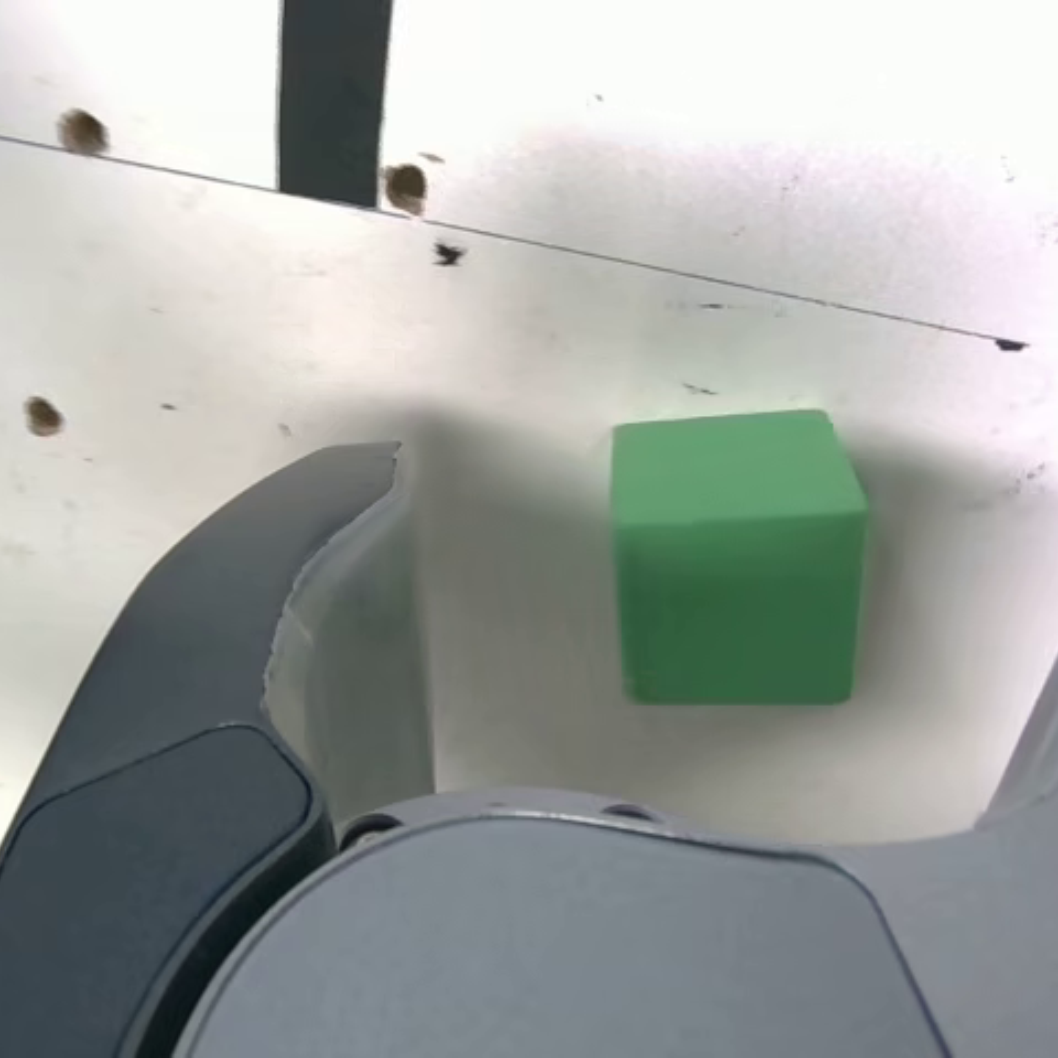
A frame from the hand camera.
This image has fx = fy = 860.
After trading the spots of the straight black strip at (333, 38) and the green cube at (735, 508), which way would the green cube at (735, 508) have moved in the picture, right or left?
left
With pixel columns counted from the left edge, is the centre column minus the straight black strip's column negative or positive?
positive
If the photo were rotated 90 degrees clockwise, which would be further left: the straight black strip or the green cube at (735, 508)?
the green cube
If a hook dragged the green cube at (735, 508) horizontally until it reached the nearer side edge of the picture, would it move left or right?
right
